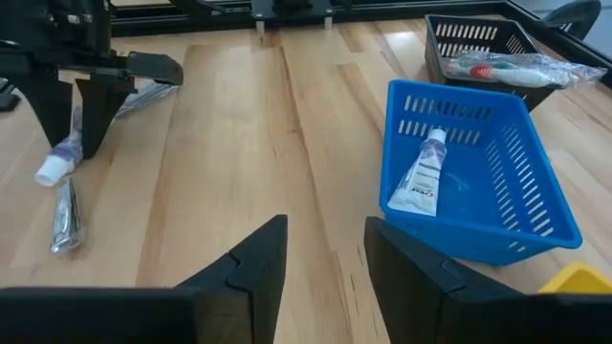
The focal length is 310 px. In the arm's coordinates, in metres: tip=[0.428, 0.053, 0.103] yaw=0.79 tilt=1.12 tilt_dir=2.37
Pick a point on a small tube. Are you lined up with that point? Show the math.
Small tube: at (67, 239)
Spot straight below the gripper: (322, 331)
Error right in the image ≈ -0.183 m
Error up in the image ≈ 0.058 m
Image right, in the arm's axes = (cos(yaw), sin(yaw)) = (cos(0.79), sin(0.79)) = (0.704, 0.710)
Image up, in the arm's axes = (-sin(yaw), cos(yaw)) = (-0.710, 0.704)
Move = error right * image right + error up * image up = -0.183 * (0.704, 0.710) + 0.058 * (-0.710, 0.704) = (-0.170, -0.089) m
Target = tip + move = (0.428, 0.053) + (-0.170, -0.089) = (0.258, -0.036) m
Distance to move = sqrt((-0.170)^2 + (-0.089)^2) = 0.192 m
Lined up (within 0.02 m)? 0.192 >= 0.02, so no
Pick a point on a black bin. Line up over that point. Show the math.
Black bin: at (457, 33)
Spot straight below the gripper: (322, 331)
Error right in the image ≈ 0.191 m
Error up in the image ≈ 0.351 m
Image right, in the arm's axes = (cos(yaw), sin(yaw)) = (cos(0.79), sin(0.79)) = (0.704, 0.710)
Image up, in the arm's axes = (-sin(yaw), cos(yaw)) = (-0.710, 0.704)
Move = error right * image right + error up * image up = 0.191 * (0.704, 0.710) + 0.351 * (-0.710, 0.704) = (-0.115, 0.383) m
Target = tip + move = (0.428, 0.053) + (-0.115, 0.383) = (0.313, 0.436) m
Distance to move = sqrt((-0.115)^2 + 0.383^2) = 0.400 m
Lined up to begin with (within 0.02 m)? 0.400 >= 0.02, so no
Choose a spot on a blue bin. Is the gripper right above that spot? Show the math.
Blue bin: at (504, 219)
Spot straight below the gripper: (322, 331)
Error right in the image ≈ 0.144 m
Error up in the image ≈ 0.078 m
Image right, in the arm's axes = (cos(yaw), sin(yaw)) = (cos(0.79), sin(0.79)) = (0.704, 0.710)
Image up, in the arm's axes = (-sin(yaw), cos(yaw)) = (-0.710, 0.704)
Move = error right * image right + error up * image up = 0.144 * (0.704, 0.710) + 0.078 * (-0.710, 0.704) = (0.046, 0.157) m
Target = tip + move = (0.428, 0.053) + (0.046, 0.157) = (0.474, 0.210) m
Distance to move = sqrt(0.046^2 + 0.157^2) = 0.164 m
Lined up (within 0.02 m)? 0.164 >= 0.02, so no
